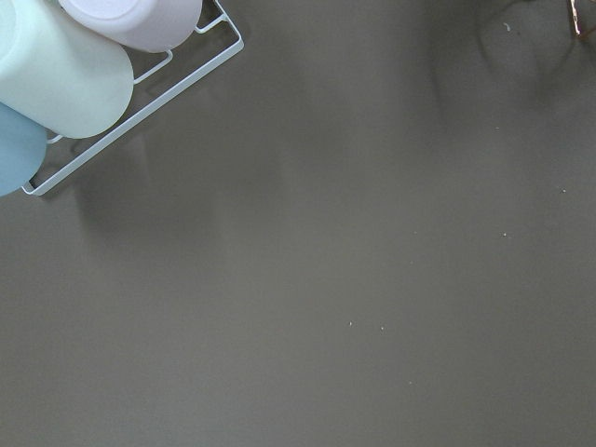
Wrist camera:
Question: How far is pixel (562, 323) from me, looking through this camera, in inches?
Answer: The camera is 14.3 inches from pixel (562, 323).

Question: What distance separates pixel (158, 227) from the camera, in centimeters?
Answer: Roughly 37.8 centimeters.

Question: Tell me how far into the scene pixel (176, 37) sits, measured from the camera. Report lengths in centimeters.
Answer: About 28.6 centimeters from the camera.

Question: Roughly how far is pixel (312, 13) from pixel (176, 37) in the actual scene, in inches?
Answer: Estimated: 5.6 inches.

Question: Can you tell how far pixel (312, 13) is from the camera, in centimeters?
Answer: Its depth is about 37.4 centimeters.

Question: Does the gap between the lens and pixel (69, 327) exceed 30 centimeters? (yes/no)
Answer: yes

